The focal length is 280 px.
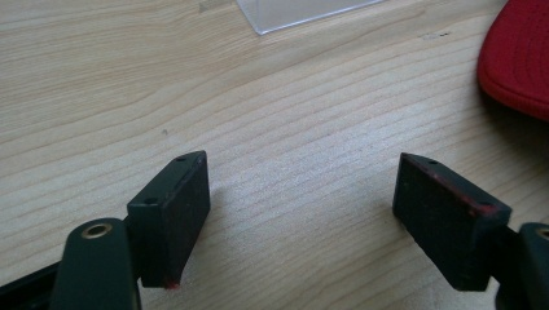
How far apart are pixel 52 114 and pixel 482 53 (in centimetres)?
21.2

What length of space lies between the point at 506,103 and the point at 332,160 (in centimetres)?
8.1

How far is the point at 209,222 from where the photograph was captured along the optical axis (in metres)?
0.102

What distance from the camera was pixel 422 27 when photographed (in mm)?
155

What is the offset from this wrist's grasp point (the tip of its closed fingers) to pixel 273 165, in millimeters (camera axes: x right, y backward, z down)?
(-10, -2, -2)

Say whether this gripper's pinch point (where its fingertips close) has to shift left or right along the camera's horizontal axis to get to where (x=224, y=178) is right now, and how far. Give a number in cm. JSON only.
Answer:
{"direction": "left", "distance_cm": 3.0}

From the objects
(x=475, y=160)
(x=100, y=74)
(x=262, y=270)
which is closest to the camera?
(x=262, y=270)

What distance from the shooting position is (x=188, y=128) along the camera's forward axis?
122 millimetres

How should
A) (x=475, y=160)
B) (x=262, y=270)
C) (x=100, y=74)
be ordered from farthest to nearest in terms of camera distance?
1. (x=100, y=74)
2. (x=475, y=160)
3. (x=262, y=270)

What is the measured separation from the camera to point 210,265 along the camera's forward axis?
95 mm

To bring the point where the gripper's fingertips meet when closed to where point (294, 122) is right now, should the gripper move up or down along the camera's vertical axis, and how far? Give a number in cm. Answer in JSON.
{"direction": "up", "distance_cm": 2.1}

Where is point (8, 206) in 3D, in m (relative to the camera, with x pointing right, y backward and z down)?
(-0.101, -0.105, 0.019)

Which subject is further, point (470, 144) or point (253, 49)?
point (253, 49)

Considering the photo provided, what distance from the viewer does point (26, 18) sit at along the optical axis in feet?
0.517

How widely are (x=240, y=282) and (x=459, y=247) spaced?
6.5 cm

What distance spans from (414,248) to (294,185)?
4.8 cm

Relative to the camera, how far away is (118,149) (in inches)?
4.62

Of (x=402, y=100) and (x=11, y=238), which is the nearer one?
(x=11, y=238)

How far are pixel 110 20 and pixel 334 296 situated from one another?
0.592ft

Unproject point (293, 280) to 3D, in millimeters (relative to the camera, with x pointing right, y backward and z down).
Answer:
(6, -93, 42)

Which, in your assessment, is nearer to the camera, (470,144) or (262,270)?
(262,270)

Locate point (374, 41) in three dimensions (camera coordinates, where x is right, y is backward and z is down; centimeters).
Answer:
(5.3, -14.9, -6.2)

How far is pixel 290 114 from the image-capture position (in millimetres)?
126

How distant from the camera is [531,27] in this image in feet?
0.490

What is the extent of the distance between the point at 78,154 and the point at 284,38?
0.113 metres

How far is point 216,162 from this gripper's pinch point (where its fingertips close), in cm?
3.4

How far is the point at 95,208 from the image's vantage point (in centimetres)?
10.5
